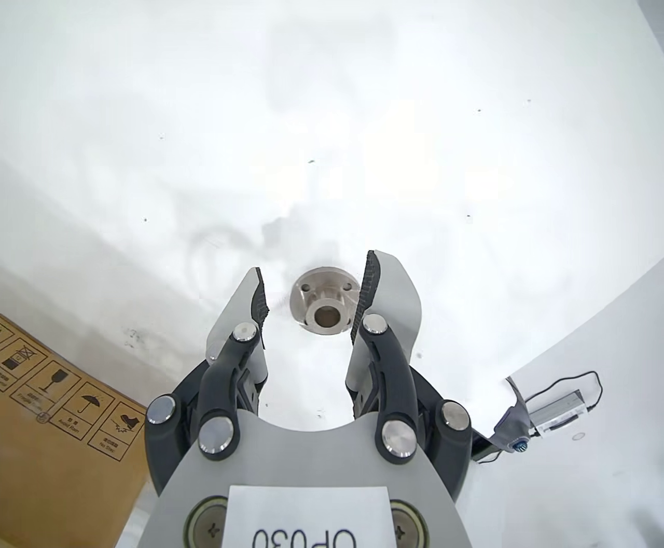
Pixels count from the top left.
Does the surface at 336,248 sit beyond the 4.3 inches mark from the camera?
yes
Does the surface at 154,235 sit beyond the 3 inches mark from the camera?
yes
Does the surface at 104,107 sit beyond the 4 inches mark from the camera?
yes
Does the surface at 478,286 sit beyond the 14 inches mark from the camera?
no
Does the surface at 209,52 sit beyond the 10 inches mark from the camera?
no
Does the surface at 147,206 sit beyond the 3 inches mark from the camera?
yes
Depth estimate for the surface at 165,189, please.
6 inches
